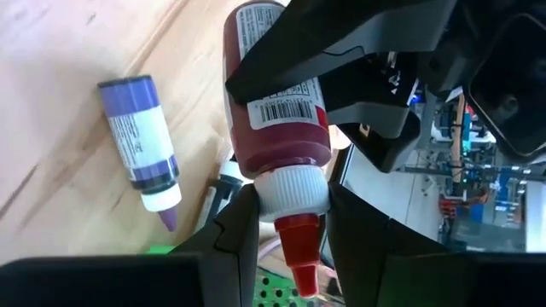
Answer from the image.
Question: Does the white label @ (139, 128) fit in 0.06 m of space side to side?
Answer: yes

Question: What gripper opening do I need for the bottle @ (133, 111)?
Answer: approx. 0.034 m

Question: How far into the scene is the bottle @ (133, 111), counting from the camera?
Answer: approx. 0.178 m

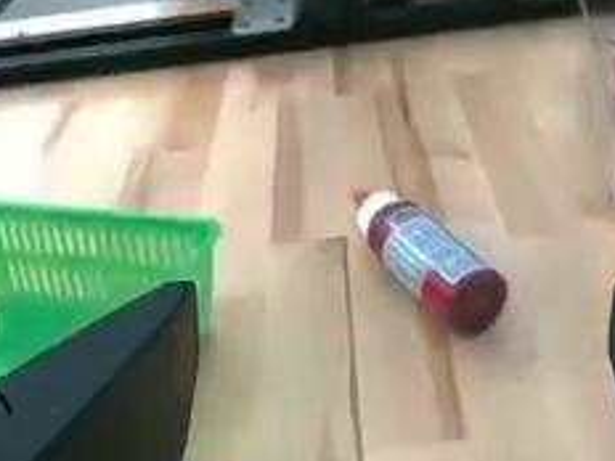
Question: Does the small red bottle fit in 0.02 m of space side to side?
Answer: no

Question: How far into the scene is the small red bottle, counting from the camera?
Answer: approx. 0.386 m

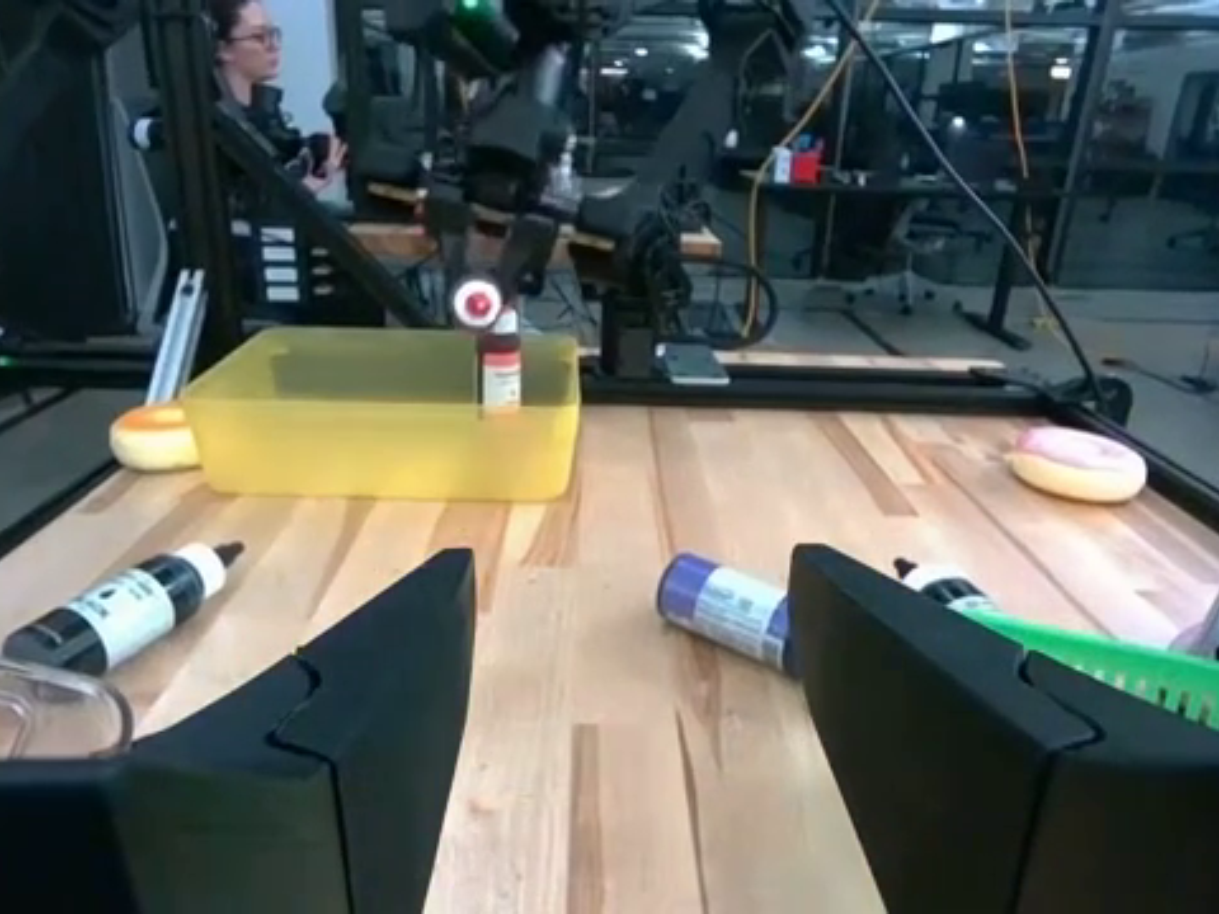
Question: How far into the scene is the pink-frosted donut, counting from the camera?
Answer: approx. 0.557 m

